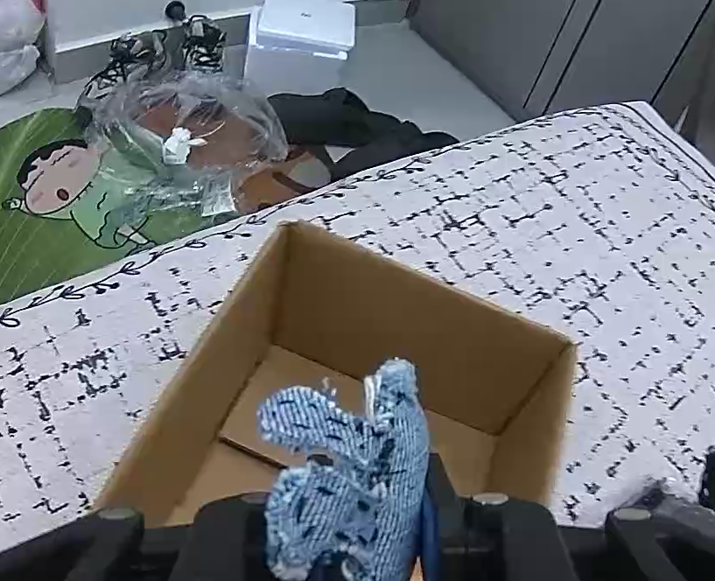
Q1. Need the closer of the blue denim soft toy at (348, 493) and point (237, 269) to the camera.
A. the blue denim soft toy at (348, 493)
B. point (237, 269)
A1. A. the blue denim soft toy at (348, 493)

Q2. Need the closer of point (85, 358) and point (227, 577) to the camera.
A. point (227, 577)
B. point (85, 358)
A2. A. point (227, 577)

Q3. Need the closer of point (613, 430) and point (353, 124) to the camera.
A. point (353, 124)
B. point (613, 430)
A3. B. point (613, 430)

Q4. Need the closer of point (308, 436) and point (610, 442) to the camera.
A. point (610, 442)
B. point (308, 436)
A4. B. point (308, 436)

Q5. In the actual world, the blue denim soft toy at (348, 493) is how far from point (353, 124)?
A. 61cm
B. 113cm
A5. B. 113cm

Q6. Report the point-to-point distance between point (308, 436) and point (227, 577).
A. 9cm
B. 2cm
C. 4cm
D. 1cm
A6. C. 4cm

